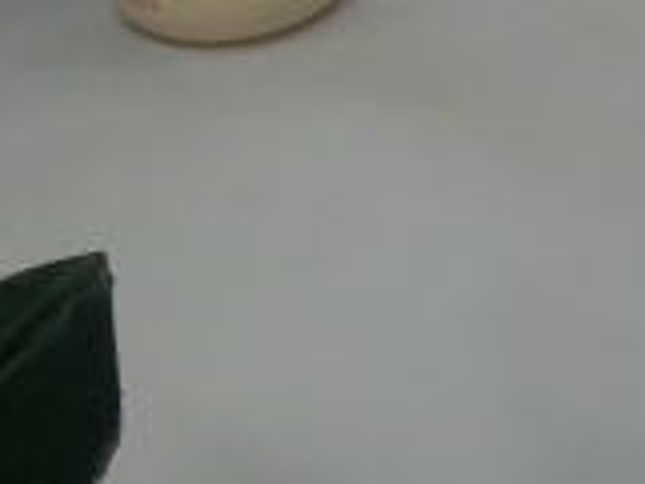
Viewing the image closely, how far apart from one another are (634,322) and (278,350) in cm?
9.1

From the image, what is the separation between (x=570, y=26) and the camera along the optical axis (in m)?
0.330

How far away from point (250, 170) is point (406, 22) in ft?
0.349

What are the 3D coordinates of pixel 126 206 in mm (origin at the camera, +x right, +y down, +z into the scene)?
(-60, -11, 275)

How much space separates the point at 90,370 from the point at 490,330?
15.1 cm

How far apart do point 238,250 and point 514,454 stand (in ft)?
0.334

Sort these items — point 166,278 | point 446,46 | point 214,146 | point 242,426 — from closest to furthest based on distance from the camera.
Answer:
point 242,426, point 166,278, point 214,146, point 446,46

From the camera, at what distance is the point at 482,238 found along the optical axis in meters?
0.245

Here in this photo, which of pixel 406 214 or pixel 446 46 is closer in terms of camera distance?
pixel 406 214

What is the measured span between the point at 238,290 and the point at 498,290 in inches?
2.78

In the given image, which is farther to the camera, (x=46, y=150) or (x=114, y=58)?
(x=114, y=58)

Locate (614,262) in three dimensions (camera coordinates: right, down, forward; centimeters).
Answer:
(8.0, 0.5, 23.2)

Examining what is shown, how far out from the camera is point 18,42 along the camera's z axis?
0.366 meters

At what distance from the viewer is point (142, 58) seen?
1.129 ft

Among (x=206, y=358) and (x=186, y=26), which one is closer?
(x=206, y=358)

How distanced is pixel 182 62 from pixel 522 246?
0.533 ft

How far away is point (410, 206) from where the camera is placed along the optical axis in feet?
0.853

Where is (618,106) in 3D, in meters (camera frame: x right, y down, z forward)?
(0.100, -0.046, 0.287)

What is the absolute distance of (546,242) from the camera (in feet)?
0.791

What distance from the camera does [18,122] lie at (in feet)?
1.043

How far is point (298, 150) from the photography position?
0.287 m

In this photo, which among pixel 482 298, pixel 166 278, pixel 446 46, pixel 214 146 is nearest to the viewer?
pixel 482 298

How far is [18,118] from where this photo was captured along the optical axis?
32.1 centimetres
